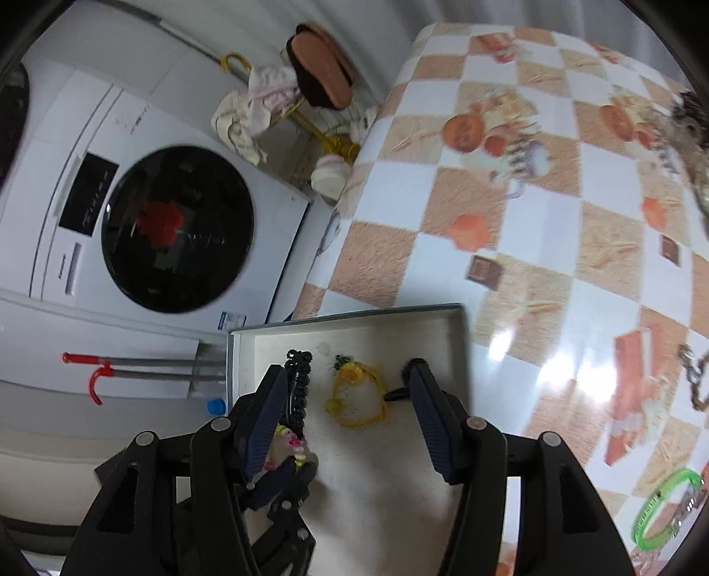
Of the spot at pixel 420,484 and the spot at pixel 488,430, the more remote from the camera is the spot at pixel 420,484.
Along the camera's viewing axis, the spot at pixel 166,232 is 60.7 centimeters out.
As far as I can tell, the spot at pixel 316,463 is 20.7 centimeters from the camera.
Looking through the camera, the spot at pixel 281,328 is about 22.0 centimeters away.
The depth of the spot at pixel 547,185 is 15.5 centimeters.
The spot at pixel 151,381 has a depth from the camera of 69.2 centimeters.
